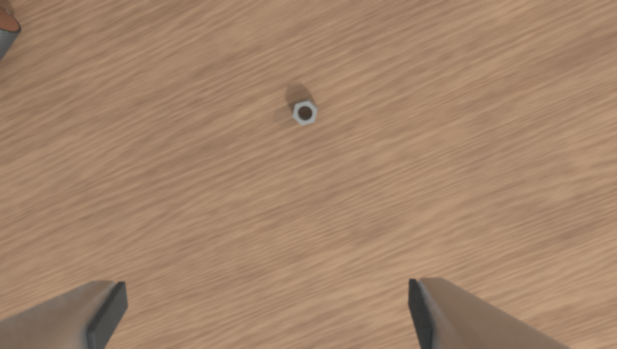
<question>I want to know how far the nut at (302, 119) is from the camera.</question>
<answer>345 millimetres</answer>
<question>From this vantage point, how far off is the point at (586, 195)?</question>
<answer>363 millimetres</answer>
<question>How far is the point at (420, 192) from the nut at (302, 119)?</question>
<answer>84 millimetres</answer>
